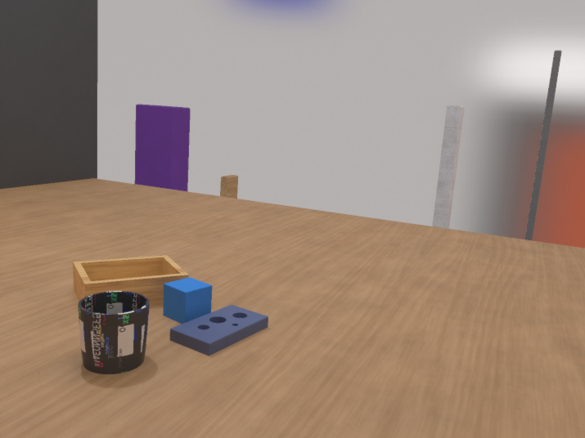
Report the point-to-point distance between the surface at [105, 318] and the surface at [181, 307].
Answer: 12 centimetres
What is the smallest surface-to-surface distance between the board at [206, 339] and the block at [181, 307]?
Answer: 1 centimetre
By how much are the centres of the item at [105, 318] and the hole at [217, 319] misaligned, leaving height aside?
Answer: 10 centimetres
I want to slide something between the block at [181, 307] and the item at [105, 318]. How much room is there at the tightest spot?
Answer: 6 centimetres
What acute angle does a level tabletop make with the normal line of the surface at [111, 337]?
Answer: 3°
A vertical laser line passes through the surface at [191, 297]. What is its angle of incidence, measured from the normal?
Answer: 90°
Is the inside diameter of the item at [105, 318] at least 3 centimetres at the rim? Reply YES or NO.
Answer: YES
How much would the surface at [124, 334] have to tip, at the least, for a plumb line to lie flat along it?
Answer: 3°
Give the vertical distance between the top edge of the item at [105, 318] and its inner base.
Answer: 5 centimetres
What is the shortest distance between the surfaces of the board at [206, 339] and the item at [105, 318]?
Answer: 3 centimetres
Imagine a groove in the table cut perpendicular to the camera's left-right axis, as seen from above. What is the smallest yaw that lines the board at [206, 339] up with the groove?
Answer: 33°
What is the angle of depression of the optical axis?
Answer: 11°
